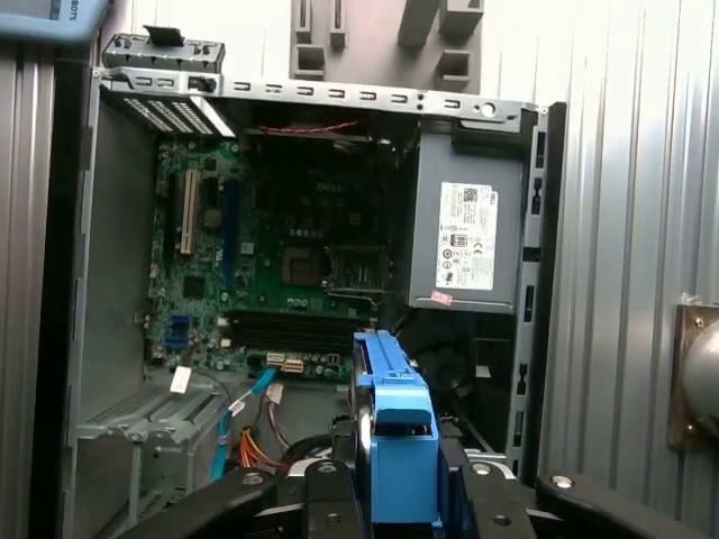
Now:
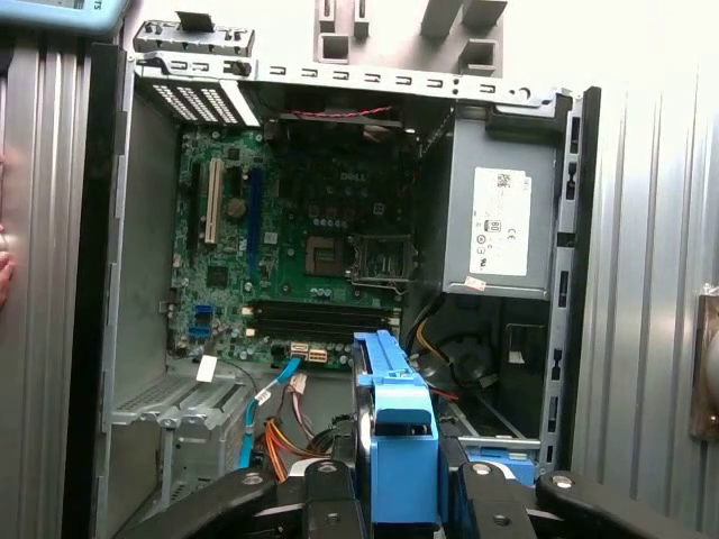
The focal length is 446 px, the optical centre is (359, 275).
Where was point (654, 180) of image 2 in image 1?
[632, 189]
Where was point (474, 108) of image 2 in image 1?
[440, 123]
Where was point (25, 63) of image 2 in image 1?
[2, 73]
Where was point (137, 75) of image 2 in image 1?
[106, 90]
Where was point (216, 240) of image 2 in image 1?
[192, 251]
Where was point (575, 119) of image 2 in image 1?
[541, 134]
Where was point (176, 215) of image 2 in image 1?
[153, 225]
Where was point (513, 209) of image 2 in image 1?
[480, 223]
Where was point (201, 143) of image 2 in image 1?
[178, 153]
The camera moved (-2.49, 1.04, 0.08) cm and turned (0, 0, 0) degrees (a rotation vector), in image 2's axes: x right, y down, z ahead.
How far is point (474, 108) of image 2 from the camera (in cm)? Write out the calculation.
Match in image 1: (440, 123)
Lens distortion: small
Without the rotation = (440, 123) rotated by (0, 0, 0) degrees = (440, 123)
Disparity in x = 440 - 474 = -34 px
Pixels from centre = 440 - 359 = 81 px
Depth = (focal length · move right - pixels from centre · move ahead) / disparity = (446 · (-2.49) - 81 · 0.08) / (-34) = (-1110.54 - 6.48) / (-34) = -1117.02 / (-34) = 32.9 cm
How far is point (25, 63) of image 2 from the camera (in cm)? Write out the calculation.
Match in image 1: (2, 73)
Lens distortion: small
Without the rotation = (2, 73) rotated by (0, 0, 0) degrees = (2, 73)
Disparity in x = 2 - 25 = -23 px
Pixels from centre = 2 - 359 = -357 px
Depth = (focal length · move right - pixels from centre · move ahead) / disparity = (446 · (-2.49) - (-357) · 0.08) / (-23) = (-1110.54 - (-28.56)) / (-23) = -1081.98 / (-23) = 47.0 cm
